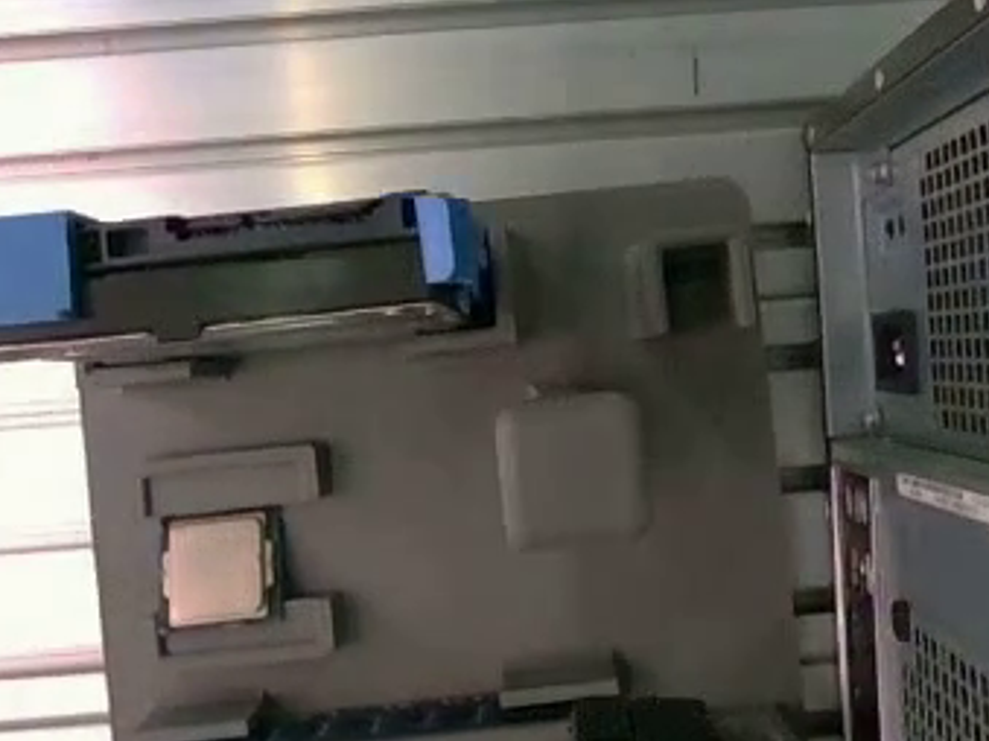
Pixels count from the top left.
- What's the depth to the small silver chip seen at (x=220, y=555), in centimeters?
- It's 35.6 centimeters away.
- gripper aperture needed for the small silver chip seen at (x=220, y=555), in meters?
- Somewhere near 0.033 meters.
